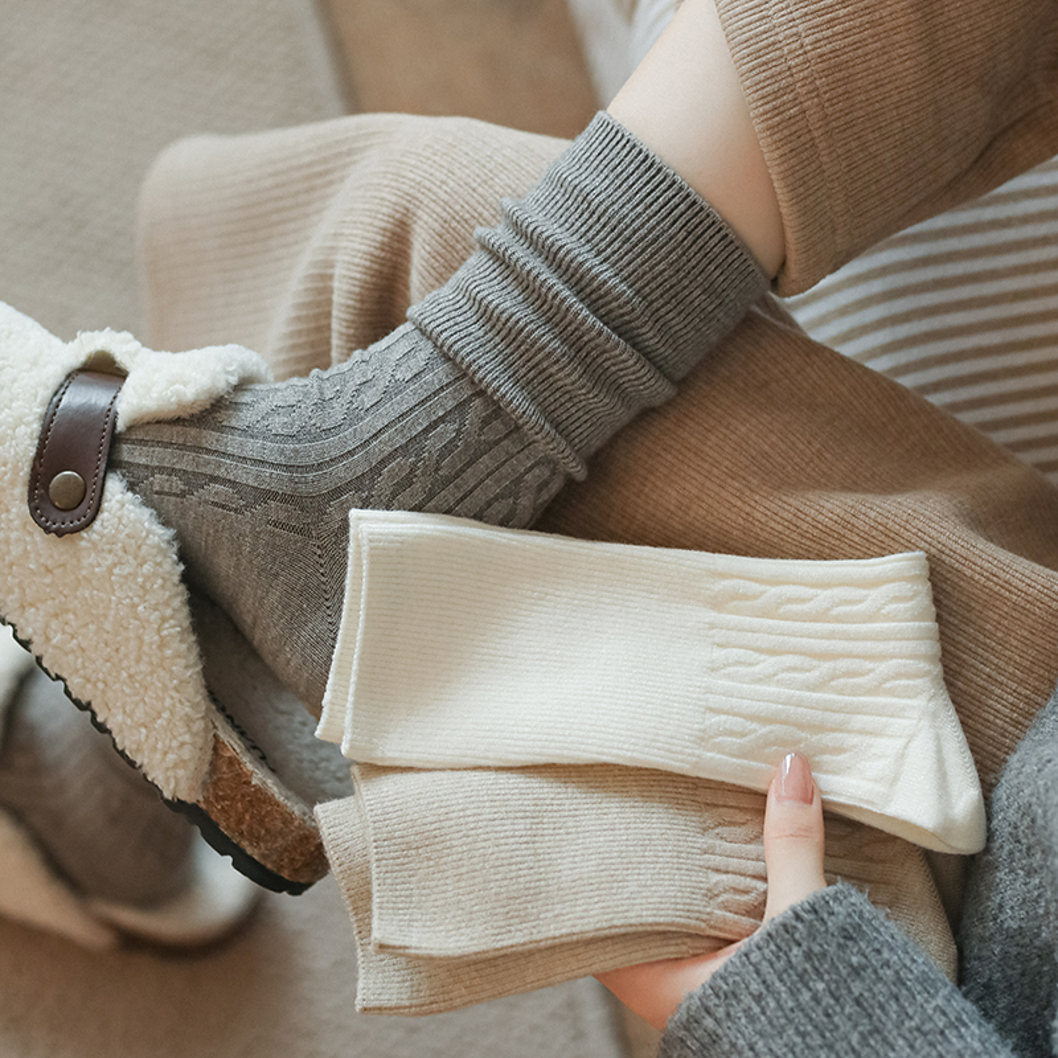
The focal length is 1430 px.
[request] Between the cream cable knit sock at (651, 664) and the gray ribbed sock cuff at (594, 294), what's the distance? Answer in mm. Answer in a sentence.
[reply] distance from the cream cable knit sock at (651, 664) to the gray ribbed sock cuff at (594, 294) is roughly 125 mm
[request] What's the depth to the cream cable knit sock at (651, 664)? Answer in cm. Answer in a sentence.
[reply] In camera coordinates, the cream cable knit sock at (651, 664) has a depth of 47.9 cm.
